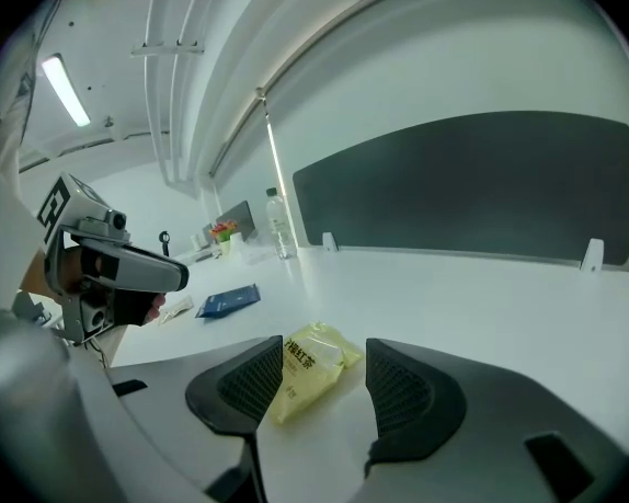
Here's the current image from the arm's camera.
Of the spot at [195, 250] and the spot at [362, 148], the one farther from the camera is the spot at [195, 250].
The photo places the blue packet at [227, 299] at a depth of 11.5 inches.
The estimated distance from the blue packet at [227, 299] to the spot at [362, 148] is 16.1 inches.
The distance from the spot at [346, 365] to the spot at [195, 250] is 80.1 inches.
